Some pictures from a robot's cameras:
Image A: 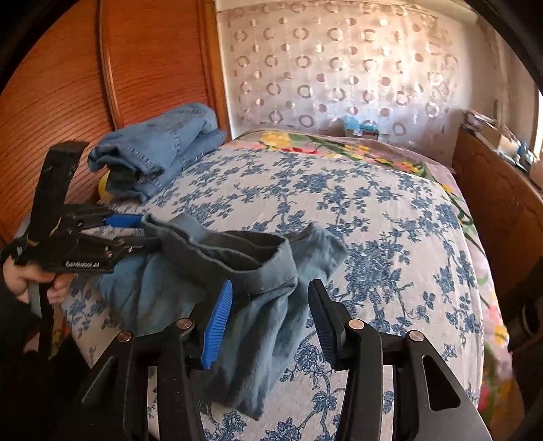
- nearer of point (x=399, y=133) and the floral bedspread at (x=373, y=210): The floral bedspread at (x=373, y=210).
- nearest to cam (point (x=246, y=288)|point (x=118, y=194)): Point (x=246, y=288).
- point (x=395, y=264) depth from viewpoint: 7.6 inches.
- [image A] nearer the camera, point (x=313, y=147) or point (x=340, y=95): Point (x=313, y=147).
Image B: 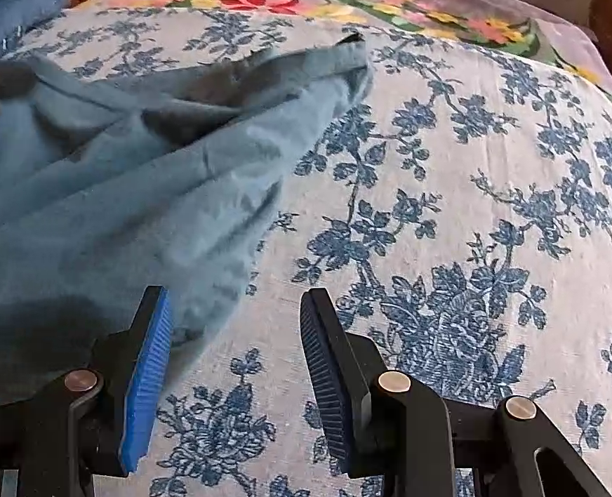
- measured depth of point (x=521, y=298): 6.8 inches.
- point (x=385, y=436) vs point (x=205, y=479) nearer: Point (x=385, y=436).
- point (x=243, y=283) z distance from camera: 6.5 inches.
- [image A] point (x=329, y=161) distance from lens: 14.8 inches.
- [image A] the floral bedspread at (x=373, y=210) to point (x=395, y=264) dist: 3.6 inches.
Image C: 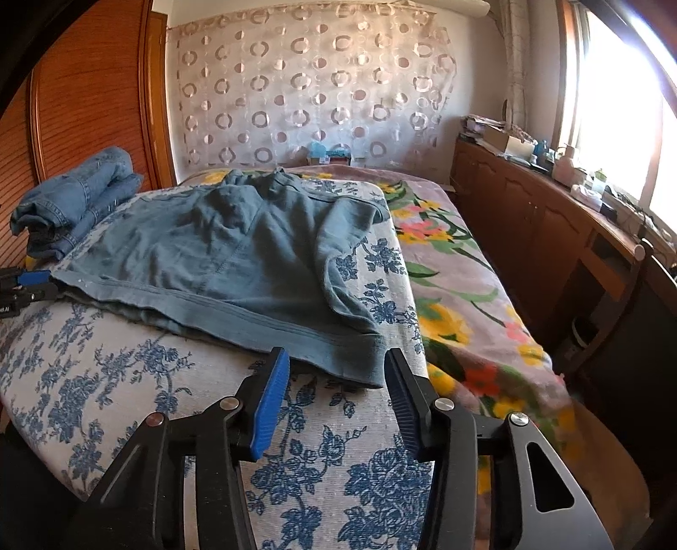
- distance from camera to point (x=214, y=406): 2.8 inches.
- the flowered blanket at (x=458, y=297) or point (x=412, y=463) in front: Point (x=412, y=463).
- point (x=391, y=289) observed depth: 8.7 inches.
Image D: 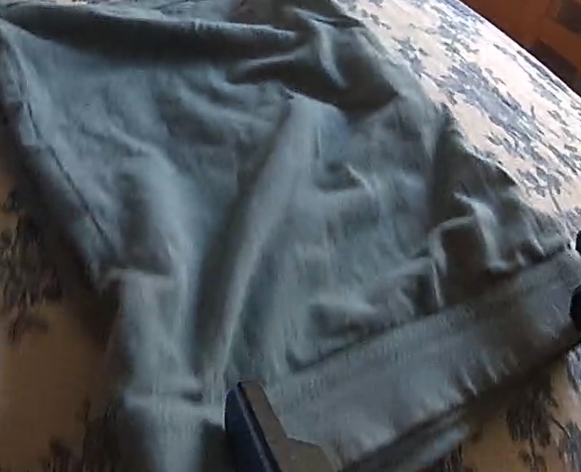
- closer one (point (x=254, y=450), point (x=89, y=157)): Point (x=254, y=450).
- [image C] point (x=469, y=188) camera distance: 64.4 inches.
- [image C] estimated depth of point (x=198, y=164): 76.2 inches.
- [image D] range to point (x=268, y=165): 7.8 inches.
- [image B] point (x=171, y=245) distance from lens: 5.8 inches.
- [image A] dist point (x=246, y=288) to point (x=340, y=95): 82.5 inches.
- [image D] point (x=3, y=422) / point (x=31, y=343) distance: 1.0 inches.
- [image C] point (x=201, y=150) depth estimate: 73.0 inches.
